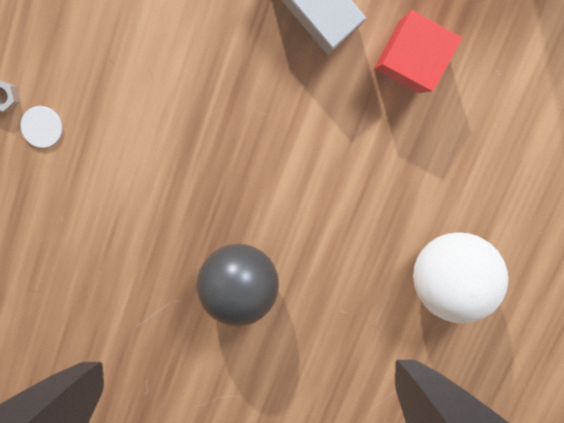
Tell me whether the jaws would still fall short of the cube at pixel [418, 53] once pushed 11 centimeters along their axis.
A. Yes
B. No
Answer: B. No
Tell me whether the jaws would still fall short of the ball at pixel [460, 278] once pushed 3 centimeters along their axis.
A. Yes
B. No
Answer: A. Yes
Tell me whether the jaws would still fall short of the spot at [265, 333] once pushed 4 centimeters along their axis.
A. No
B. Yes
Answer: B. Yes
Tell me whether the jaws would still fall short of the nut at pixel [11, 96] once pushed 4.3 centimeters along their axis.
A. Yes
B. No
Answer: A. Yes
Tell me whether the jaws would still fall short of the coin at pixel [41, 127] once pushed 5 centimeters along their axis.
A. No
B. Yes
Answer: B. Yes
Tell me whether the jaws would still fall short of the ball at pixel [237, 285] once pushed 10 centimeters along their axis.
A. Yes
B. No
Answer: B. No
